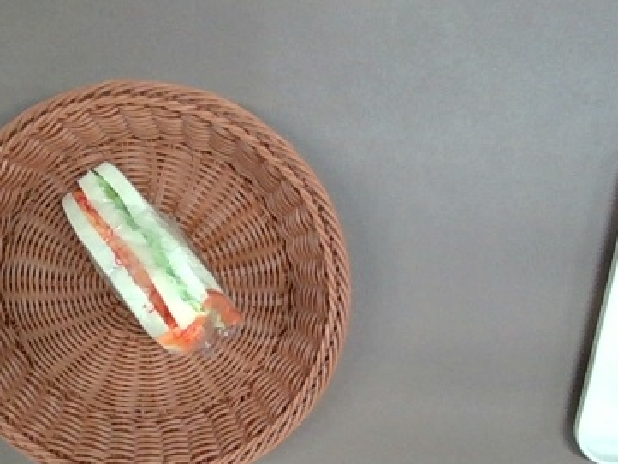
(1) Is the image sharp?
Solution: No, slightly soft and grainy.
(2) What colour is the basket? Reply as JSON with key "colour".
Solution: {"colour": "brown"}
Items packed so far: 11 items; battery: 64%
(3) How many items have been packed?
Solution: 11 items have been packed so far.
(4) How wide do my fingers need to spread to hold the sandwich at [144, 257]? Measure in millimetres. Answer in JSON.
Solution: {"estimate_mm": 54}
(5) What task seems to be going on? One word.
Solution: Sorting
